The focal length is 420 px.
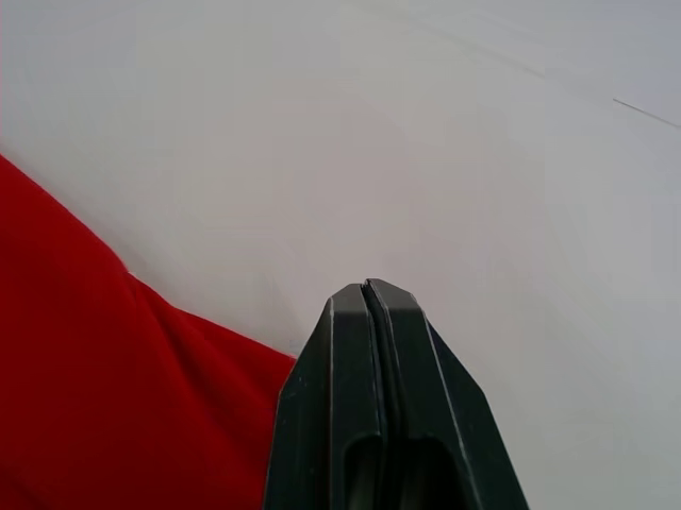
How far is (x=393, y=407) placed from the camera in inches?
2.32

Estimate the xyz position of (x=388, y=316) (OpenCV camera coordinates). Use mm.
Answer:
(9, 11, 71)

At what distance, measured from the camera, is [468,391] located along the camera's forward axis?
0.062m

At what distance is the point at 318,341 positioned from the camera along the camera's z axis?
0.072 meters

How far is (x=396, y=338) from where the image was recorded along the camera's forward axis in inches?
2.59

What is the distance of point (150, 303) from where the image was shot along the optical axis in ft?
0.391

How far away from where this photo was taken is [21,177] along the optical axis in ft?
0.468

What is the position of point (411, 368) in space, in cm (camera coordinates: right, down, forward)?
(1.1, 1.7, 6.2)

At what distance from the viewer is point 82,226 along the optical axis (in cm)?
13.7

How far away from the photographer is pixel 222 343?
114 millimetres

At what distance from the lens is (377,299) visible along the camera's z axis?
3.05 inches
